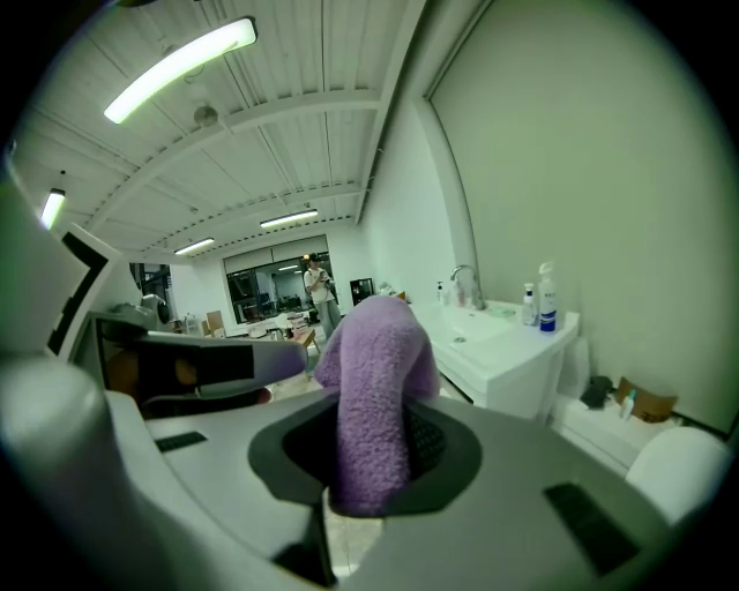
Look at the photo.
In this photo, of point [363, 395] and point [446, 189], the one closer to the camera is point [363, 395].
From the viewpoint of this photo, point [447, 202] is 1068 mm away.
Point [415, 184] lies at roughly 1388 mm from the camera.
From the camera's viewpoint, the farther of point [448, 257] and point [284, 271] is point [284, 271].
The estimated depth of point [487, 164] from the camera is 771 mm.
